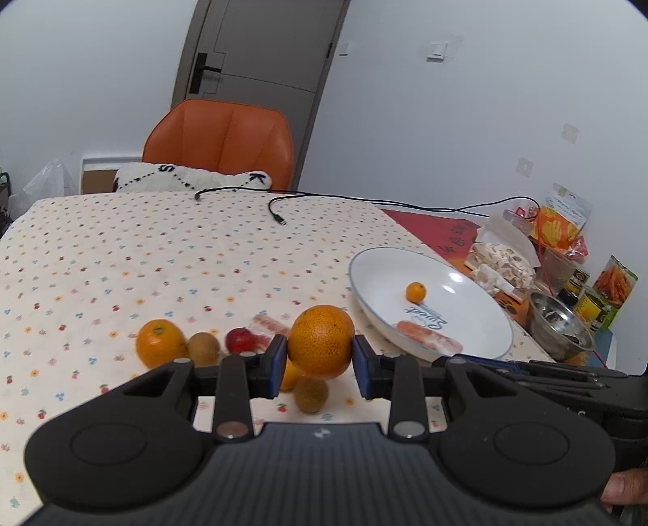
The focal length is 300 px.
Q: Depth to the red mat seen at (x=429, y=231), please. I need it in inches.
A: The distance from the camera to the red mat seen at (x=429, y=231) is 26.4 inches.
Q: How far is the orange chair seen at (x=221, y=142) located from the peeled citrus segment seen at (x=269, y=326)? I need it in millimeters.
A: distance from the orange chair seen at (x=221, y=142) to the peeled citrus segment seen at (x=269, y=326) is roughly 820 millimeters
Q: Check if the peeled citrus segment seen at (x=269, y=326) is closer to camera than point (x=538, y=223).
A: Yes.
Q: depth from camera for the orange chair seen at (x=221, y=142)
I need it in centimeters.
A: The orange chair seen at (x=221, y=142) is at a depth of 86.7 centimeters.
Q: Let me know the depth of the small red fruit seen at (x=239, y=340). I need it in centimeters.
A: Relative to the camera, the small red fruit seen at (x=239, y=340) sits at a depth of 22.0 centimeters.
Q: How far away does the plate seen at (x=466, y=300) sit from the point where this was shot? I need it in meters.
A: From the viewpoint of this photo, the plate seen at (x=466, y=300) is 0.369 meters away.
